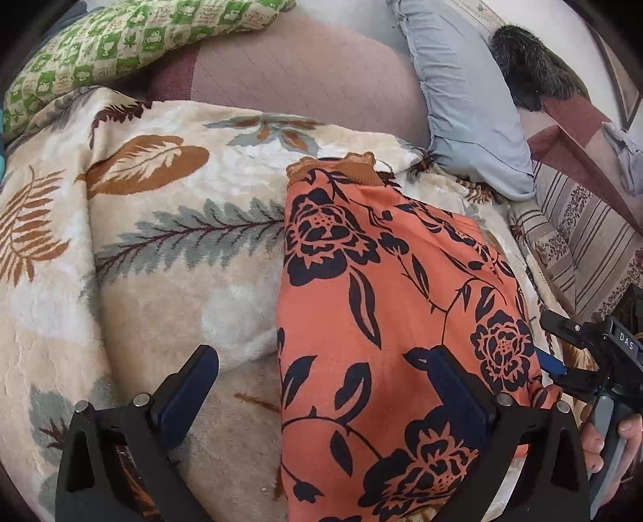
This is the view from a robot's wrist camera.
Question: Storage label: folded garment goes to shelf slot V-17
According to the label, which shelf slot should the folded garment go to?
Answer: Slot V-17

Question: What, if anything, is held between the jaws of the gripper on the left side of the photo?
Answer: Nothing

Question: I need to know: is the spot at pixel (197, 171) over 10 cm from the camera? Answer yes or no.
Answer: yes

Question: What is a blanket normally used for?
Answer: It is used to keep someone warm, especially in bed.

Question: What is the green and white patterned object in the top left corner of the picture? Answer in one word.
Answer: Pillow

